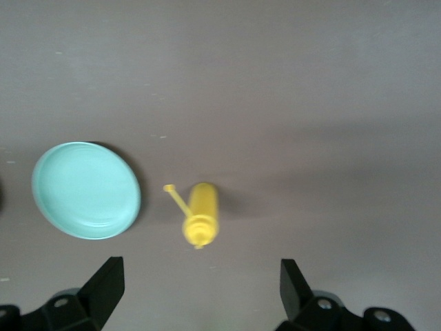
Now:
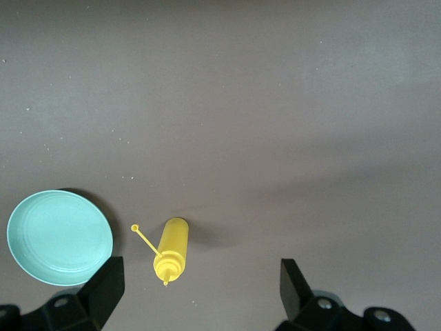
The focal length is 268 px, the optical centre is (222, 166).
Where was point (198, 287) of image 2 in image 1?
[219, 253]
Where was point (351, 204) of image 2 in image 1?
[388, 186]
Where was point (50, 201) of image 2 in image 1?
[78, 154]
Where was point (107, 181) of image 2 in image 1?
[137, 138]
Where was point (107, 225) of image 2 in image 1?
[135, 183]
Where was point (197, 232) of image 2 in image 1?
[224, 199]
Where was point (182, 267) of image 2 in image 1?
[215, 233]
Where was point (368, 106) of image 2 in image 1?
[427, 82]
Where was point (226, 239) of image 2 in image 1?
[253, 209]
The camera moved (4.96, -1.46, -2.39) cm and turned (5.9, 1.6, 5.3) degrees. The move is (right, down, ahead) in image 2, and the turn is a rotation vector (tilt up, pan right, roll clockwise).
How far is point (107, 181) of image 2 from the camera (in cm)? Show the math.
Match in image 1: (137, 138)
Lens distortion: small
Corrected for the turn = (137, 138) rotated by (-5.9, -1.6, -5.3) degrees = (128, 174)
Disparity in x = 128 - 107 = 21 px
Pixels from centre = 128 - 222 = -94 px
Depth = (focal length * move right - pixels from centre * move ahead) / disparity = (268 * 4.96 - (-94) * (-2.39)) / 21 = (1329.28 - 224.66) / 21 = 1104.62 / 21 = 52.6 cm
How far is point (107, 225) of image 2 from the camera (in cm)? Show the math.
Match in image 1: (135, 183)
Lens distortion: small
Corrected for the turn = (135, 183) rotated by (-5.9, -1.6, -5.3) degrees = (129, 220)
Disparity in x = 129 - 107 = 22 px
Pixels from centre = 129 - 222 = -93 px
Depth = (focal length * move right - pixels from centre * move ahead) / disparity = (268 * 4.96 - (-93) * (-2.39)) / 22 = (1329.28 - 222.27) / 22 = 1107.01 / 22 = 50.3 cm
